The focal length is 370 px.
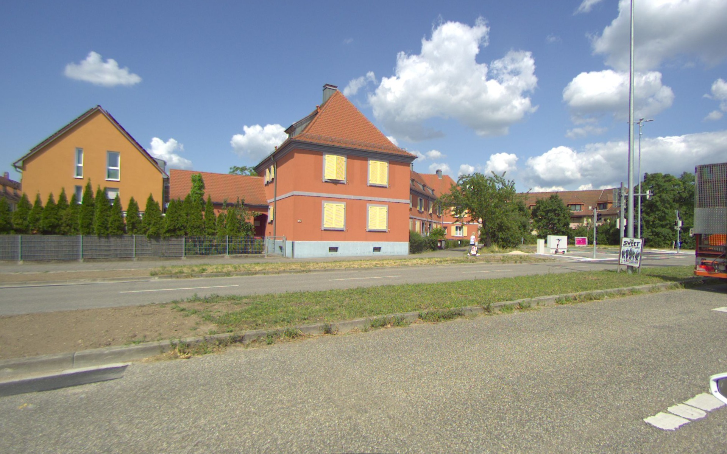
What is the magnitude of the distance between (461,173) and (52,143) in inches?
1261

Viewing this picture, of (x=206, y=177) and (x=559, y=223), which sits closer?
(x=206, y=177)

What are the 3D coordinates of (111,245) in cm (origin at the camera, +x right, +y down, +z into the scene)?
(-1244, 73, 1818)

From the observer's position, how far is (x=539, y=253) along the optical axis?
2714 cm

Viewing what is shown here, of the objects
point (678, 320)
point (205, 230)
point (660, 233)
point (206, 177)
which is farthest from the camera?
point (660, 233)

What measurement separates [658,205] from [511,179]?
43.2m

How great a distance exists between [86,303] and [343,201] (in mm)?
15685

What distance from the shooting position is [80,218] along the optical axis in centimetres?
1755

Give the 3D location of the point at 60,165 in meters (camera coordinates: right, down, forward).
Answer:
(-23.40, -4.71, 28.47)

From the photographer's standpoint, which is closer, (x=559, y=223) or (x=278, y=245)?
(x=278, y=245)

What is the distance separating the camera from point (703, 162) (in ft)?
31.5

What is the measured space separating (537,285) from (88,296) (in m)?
10.6

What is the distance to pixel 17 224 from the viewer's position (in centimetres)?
1653

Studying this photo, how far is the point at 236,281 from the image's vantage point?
11.7m

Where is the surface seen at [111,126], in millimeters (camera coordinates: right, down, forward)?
(-20544, -8024, 30003)

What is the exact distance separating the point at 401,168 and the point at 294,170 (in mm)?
7195

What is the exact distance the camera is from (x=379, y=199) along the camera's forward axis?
23.7 metres

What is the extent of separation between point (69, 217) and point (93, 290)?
1012 centimetres

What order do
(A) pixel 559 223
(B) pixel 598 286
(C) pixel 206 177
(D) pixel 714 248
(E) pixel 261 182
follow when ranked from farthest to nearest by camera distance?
(A) pixel 559 223
(E) pixel 261 182
(C) pixel 206 177
(D) pixel 714 248
(B) pixel 598 286

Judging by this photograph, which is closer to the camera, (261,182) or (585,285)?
(585,285)

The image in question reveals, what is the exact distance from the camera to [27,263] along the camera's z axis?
51.8 feet

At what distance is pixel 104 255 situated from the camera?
1802 centimetres

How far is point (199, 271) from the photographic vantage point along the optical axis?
46.1 feet
